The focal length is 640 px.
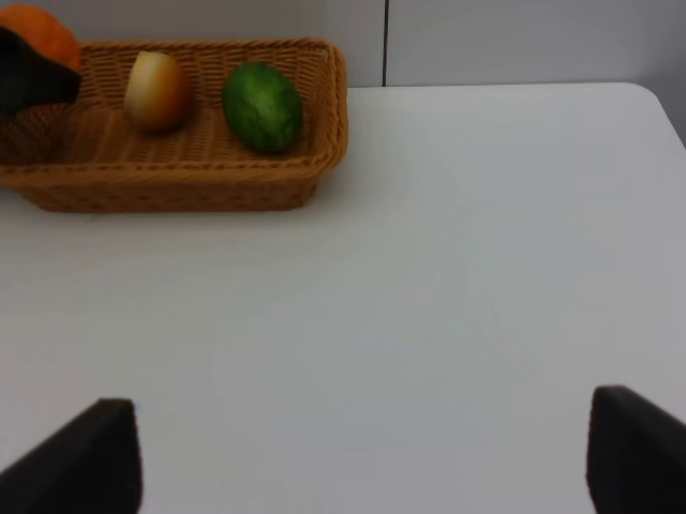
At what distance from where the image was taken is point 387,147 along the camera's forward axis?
61.4cm

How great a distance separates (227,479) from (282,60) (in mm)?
403

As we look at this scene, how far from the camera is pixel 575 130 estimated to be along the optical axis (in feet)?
2.065

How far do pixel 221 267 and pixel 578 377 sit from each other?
0.893ft

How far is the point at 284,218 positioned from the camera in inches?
21.49

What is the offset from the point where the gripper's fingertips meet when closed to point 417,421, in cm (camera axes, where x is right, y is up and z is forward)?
(4.4, -7.1, 29.1)

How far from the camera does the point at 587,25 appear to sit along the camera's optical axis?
0.637 meters

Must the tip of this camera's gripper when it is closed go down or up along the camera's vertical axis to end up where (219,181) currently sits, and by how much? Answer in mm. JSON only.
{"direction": "up", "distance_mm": 91}

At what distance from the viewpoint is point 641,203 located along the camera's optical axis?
1.812 ft

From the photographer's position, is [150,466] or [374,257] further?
[374,257]

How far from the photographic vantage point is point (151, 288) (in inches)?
19.36

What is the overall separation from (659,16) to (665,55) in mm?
47

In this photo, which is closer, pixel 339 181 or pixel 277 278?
pixel 277 278

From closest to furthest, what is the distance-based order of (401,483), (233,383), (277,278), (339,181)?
(401,483) → (233,383) → (277,278) → (339,181)

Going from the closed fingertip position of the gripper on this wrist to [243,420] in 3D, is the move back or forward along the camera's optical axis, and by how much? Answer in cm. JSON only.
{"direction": "forward", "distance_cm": 29.3}

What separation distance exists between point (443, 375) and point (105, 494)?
13.70 inches

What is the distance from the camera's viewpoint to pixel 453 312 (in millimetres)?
472

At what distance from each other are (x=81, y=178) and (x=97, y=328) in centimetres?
11.3

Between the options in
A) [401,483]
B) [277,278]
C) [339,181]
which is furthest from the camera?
[339,181]

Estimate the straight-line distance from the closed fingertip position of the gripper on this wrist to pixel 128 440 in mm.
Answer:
43

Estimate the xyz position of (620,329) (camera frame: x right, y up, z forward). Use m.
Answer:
(0.197, -0.048, 0.460)

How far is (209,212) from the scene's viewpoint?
0.551 m

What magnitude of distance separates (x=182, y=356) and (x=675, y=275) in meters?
0.371

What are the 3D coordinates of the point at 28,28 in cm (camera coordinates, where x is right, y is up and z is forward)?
(-23.4, 17.5, 49.0)

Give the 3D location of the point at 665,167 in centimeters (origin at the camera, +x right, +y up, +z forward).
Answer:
(29.2, 8.5, 58.7)

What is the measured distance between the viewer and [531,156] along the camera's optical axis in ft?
1.970
